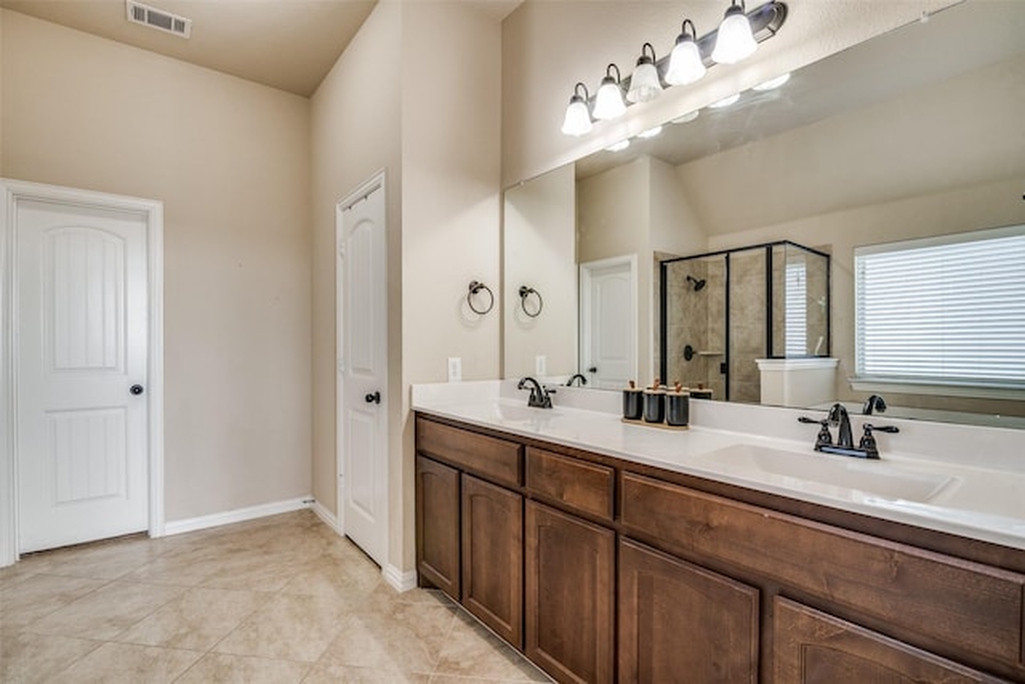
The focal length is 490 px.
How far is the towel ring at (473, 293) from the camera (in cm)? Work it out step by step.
Opposite edges: (480, 281), (480, 315)
True span ≈ 18.4 cm
Span in pixels = 315 − 281 = 34 px
Distance = focal length × true span / span in pixels = 490 × 18.4 / 34 = 265.2 cm
